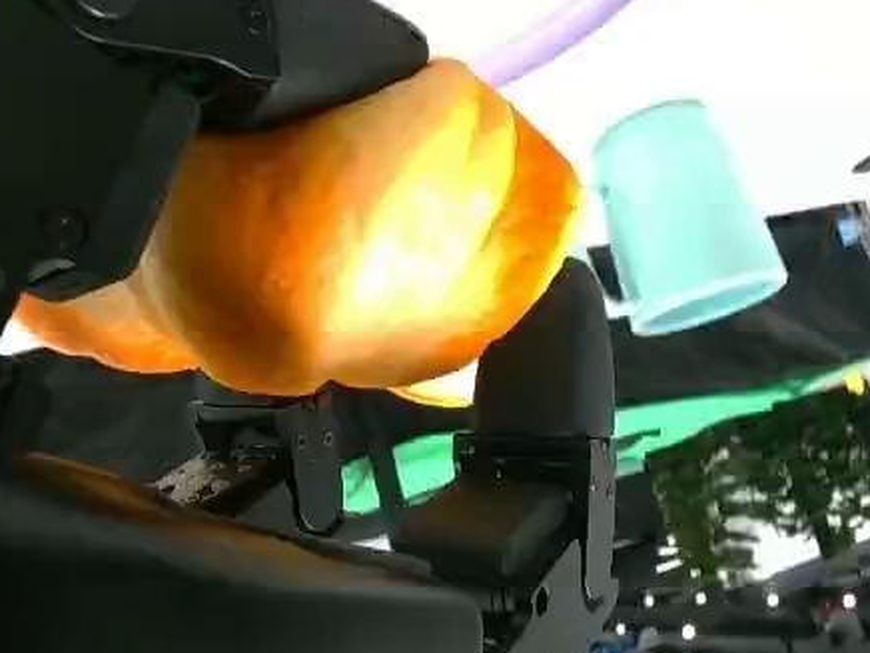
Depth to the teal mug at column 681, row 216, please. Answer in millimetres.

357

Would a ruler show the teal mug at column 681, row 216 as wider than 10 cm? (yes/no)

no

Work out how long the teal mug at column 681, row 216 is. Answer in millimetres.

110

